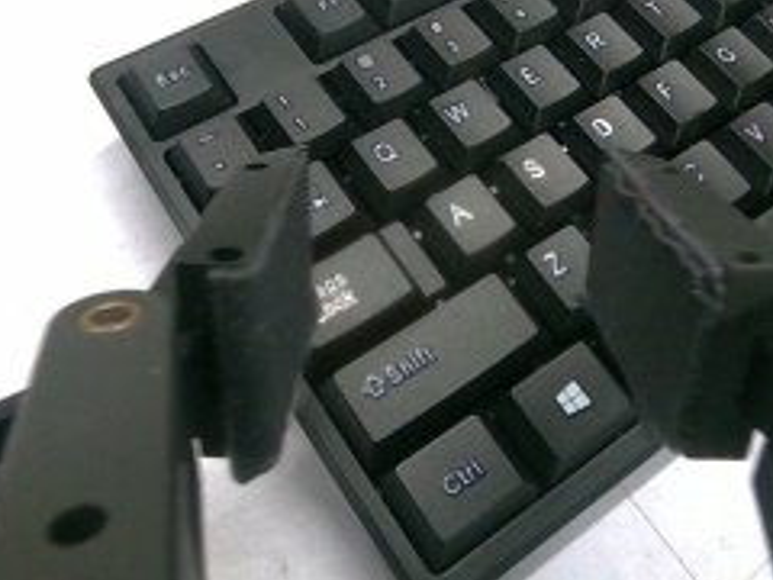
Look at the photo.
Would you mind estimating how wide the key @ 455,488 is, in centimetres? 2.0 centimetres
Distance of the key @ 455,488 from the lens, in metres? 0.114 metres
